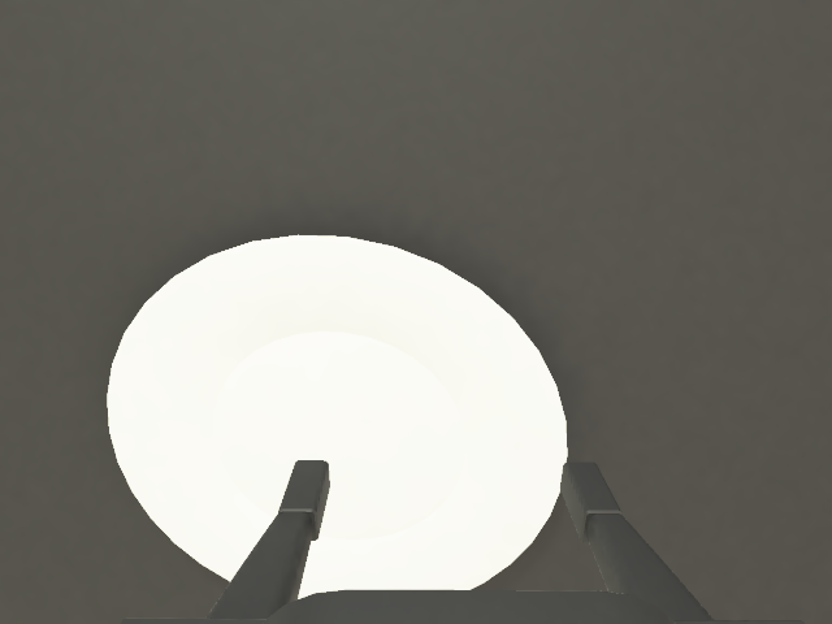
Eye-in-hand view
Operator: how far is the plate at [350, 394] in front of gripper along the direction its pointing
Measure in centimetres. Use a full sentence.
Robot: Ignoring sideways offset, the plate is ahead of the fingertips along the gripper's axis by 11.2 centimeters.
Operator: Find how much the point at [417, 139] is above or below the end effector axis, per the wrist camera. Measure in centimetres. Use a full sentence.
Robot: To bring the jaws onto the point at [417, 139] vertically in the wrist view, the gripper should travel 8.9 centimeters up.
Operator: To line the tool tip up with the point at [783, 573], do you move up or down in the image? Use a full sentence.
Robot: From the wrist cam's viewpoint, getting the tool on the point at [783, 573] means going down.
